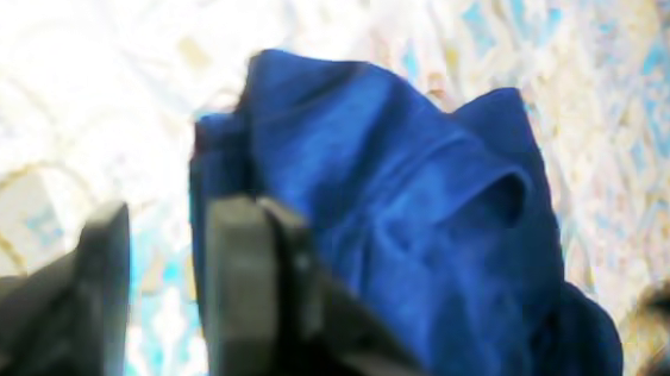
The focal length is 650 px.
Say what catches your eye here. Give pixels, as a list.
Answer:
- T-shirt (429, 206)

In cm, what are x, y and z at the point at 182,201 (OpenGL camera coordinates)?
(-4.7, -0.4, -19.5)

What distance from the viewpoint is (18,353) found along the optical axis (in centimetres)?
7.3

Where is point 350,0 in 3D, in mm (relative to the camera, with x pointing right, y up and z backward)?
(4, 75, -284)

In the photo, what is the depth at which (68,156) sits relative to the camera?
0.167m

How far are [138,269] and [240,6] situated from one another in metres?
0.102

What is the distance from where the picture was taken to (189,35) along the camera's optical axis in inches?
8.27

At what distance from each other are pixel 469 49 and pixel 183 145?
0.679 feet

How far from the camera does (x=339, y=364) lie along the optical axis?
8.3cm

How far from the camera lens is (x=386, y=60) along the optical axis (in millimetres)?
299

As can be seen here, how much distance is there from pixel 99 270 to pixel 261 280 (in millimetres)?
23

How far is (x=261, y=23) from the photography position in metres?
0.238

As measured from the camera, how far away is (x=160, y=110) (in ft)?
0.640

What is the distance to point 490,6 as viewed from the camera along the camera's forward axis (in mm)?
393

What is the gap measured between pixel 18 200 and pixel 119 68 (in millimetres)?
53
